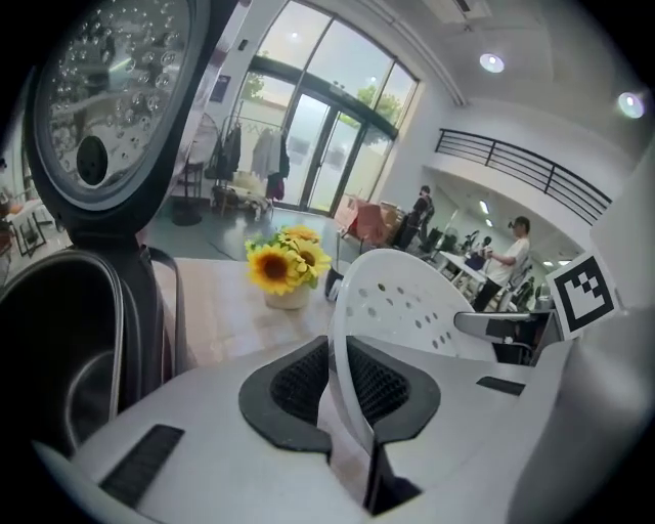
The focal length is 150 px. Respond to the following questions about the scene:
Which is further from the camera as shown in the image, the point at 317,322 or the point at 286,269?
the point at 317,322

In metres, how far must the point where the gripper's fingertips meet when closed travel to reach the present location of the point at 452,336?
0.135

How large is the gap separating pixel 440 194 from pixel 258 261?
6505 millimetres

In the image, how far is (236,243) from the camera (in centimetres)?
168.6

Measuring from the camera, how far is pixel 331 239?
2.656 meters

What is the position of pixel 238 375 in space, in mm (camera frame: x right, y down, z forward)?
(-147, 178, 189)

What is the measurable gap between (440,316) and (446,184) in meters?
6.092

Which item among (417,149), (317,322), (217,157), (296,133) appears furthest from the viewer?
(417,149)

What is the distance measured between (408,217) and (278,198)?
2.774m

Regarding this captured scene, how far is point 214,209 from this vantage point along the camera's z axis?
2150 millimetres

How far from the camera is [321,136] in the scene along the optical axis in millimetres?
2632

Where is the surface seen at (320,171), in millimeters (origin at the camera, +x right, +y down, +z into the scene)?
(-270, -1946, 3074)

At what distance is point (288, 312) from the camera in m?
0.327

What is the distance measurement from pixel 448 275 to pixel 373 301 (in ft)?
14.244

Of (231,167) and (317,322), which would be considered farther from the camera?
(231,167)

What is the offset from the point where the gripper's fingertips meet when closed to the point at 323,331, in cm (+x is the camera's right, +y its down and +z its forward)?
(-2.8, 9.6, 20.7)

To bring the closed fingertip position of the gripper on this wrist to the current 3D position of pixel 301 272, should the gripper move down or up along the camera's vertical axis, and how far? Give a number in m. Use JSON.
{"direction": "up", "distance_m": 0.034}

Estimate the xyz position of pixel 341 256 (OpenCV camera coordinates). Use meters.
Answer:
(0.119, -0.075, 2.301)

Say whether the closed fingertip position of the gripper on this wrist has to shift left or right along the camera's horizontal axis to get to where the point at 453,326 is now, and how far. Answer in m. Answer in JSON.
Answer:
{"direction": "right", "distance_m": 0.129}

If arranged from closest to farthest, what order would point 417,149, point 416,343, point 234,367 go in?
point 416,343
point 234,367
point 417,149

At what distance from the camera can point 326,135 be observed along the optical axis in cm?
265.3

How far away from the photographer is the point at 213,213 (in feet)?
6.678

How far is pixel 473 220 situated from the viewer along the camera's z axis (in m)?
4.273

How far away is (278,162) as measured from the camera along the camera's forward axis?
212.2 cm

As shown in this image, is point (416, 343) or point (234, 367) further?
point (234, 367)

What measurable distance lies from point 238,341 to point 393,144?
4.695 meters

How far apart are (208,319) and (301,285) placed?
19.5 cm
